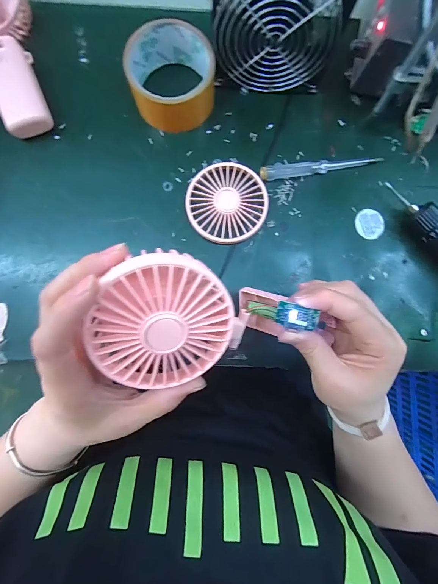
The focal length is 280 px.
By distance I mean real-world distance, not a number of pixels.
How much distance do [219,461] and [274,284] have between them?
0.593 ft

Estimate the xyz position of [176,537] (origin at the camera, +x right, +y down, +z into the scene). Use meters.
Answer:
(-0.028, 0.162, 0.184)

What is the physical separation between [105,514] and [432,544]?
290 millimetres

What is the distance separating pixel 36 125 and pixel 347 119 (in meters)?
0.348

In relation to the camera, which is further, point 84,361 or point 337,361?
point 337,361

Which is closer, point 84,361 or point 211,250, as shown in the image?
point 84,361

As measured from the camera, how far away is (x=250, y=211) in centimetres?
30.5

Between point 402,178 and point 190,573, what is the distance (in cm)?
41.0

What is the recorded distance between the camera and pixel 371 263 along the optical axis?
1.041 ft

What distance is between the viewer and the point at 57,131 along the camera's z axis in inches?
12.32

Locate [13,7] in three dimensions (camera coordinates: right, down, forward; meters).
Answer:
(-0.218, -0.302, 0.296)

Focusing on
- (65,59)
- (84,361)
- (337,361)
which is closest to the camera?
(84,361)

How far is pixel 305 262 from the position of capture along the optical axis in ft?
1.040

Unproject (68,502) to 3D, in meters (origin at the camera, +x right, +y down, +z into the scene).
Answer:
(-0.104, 0.146, 0.193)

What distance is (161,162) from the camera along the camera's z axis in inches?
12.49

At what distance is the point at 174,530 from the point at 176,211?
28.1 centimetres

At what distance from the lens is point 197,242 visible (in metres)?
0.313

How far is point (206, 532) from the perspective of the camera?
190mm

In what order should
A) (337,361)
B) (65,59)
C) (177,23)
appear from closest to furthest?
(337,361)
(177,23)
(65,59)

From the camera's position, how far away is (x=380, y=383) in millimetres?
214

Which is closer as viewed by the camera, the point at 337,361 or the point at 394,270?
the point at 337,361

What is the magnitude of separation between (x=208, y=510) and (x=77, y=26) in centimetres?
50.2

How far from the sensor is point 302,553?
0.589ft
